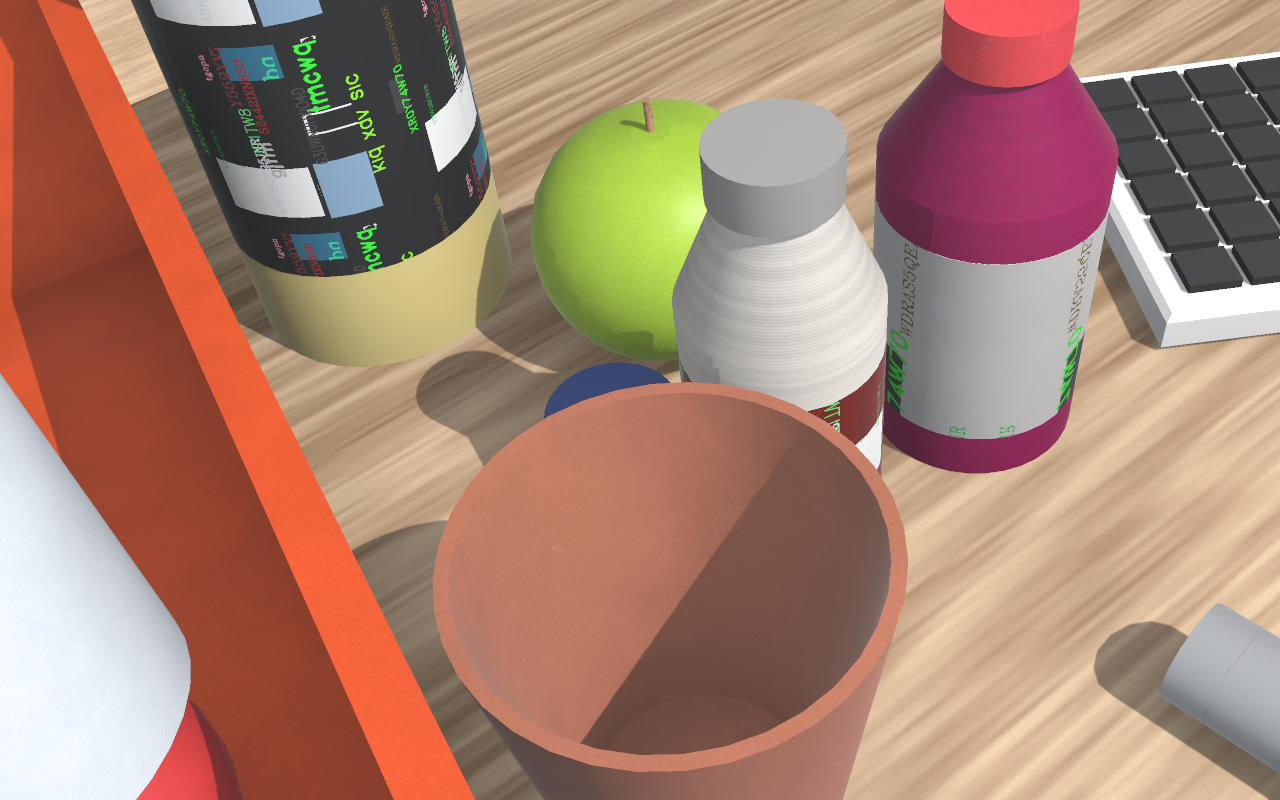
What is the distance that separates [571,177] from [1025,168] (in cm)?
13.3

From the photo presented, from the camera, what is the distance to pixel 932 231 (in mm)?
318

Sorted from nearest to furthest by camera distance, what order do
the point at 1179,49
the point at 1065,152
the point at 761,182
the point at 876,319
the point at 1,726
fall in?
the point at 1,726
the point at 761,182
the point at 876,319
the point at 1065,152
the point at 1179,49

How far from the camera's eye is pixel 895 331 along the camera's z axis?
353mm

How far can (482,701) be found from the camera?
0.223 m

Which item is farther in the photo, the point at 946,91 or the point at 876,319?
the point at 946,91

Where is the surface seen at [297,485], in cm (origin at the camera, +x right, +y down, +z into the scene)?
(-6.2, 1.6, 23.7)

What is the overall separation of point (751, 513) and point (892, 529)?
5.1 cm

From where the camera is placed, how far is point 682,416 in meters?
0.272

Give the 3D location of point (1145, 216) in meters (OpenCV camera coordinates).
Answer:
(0.164, -0.059, 0.421)

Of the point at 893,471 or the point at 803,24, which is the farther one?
the point at 803,24

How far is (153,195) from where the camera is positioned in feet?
1.000

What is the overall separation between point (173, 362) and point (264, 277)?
0.051 m

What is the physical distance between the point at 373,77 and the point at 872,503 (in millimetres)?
198

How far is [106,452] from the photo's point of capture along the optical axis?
0.414 meters

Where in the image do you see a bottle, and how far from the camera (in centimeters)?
(990, 237), 31.1 centimeters

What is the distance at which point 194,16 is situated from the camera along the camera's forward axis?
341mm

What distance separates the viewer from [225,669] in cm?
35.2
